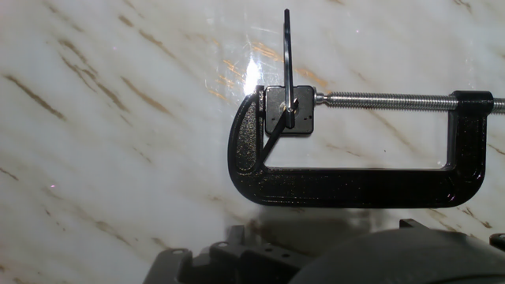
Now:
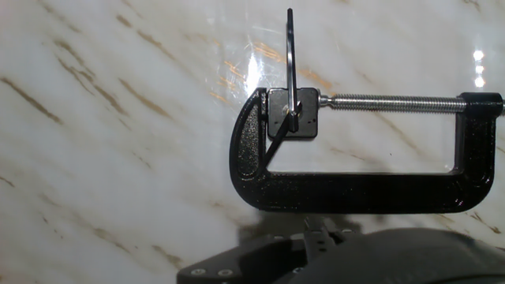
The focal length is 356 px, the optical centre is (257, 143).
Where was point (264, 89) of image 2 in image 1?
[262, 87]
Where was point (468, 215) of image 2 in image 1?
[460, 210]
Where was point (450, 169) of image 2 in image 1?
[443, 165]
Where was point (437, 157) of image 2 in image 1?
[430, 153]
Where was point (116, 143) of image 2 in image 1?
[117, 139]
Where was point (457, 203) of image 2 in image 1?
[449, 198]
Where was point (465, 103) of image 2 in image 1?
[457, 101]
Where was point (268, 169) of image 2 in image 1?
[265, 164]
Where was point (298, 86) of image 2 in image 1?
[295, 84]
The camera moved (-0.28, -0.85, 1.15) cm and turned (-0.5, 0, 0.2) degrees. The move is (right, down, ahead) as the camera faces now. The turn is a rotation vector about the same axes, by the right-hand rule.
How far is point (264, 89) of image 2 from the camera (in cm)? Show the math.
Match in image 1: (262, 87)
Lens distortion: small
With the camera's turn undone = (262, 87) rotated by (0.5, 0, -0.2) degrees = (262, 84)
Parallax in y = 84 - 89 = -5 px, too small to triangulate
Depth: about 39.8 cm
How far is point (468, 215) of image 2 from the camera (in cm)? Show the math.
Match in image 1: (460, 210)
Lens distortion: small
With the camera's turn undone = (460, 210) rotated by (0.5, 0, -0.2) degrees = (460, 206)
Parallax in y = 206 - 215 = -9 px, too small to triangulate
Depth: about 41.7 cm
